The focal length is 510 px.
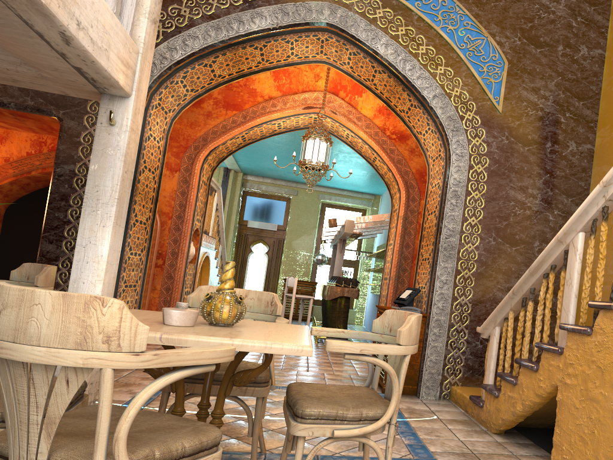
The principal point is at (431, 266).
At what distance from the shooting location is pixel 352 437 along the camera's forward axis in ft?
8.52

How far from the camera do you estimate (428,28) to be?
6.53m

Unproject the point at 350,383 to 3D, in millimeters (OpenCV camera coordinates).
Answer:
(-1027, 1553, 6805)

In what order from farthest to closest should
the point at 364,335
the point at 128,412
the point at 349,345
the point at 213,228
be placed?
the point at 213,228
the point at 364,335
the point at 349,345
the point at 128,412

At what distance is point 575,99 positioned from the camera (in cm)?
701

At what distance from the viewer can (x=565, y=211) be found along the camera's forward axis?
6.94 m

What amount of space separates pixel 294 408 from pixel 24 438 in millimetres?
1149

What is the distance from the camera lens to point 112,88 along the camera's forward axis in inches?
140

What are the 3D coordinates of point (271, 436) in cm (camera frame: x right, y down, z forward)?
(-126, 138, 415)

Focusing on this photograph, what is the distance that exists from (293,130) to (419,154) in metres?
2.68

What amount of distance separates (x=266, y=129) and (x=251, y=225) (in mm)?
7420

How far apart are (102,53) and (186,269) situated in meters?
6.30

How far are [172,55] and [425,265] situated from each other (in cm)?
391

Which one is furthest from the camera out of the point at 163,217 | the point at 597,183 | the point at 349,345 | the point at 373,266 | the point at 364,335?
the point at 373,266

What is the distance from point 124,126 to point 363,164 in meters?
9.64

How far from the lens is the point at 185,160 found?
8738 millimetres

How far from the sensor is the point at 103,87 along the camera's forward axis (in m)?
3.57

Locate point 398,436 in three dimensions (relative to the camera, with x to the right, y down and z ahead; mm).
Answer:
(-252, 1520, 4567)

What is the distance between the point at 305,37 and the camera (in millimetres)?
6418

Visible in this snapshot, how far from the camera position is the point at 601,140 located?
6932 mm

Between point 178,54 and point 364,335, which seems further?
point 178,54

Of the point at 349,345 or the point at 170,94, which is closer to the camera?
the point at 349,345

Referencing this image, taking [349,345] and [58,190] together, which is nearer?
[349,345]
